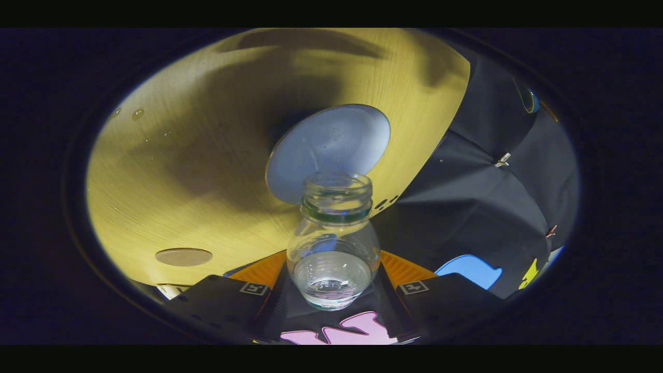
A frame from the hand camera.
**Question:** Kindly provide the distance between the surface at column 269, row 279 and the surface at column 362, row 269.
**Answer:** 0.060 m.

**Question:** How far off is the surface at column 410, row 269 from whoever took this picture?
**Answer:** 0.099 m.

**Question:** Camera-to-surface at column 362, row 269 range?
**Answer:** 0.099 m.

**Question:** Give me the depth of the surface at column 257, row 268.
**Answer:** 0.104 m.

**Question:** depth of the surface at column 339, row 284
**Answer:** 0.097 m.

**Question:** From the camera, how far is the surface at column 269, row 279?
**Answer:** 0.093 m.

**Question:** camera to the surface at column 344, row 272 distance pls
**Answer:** 0.098 m.

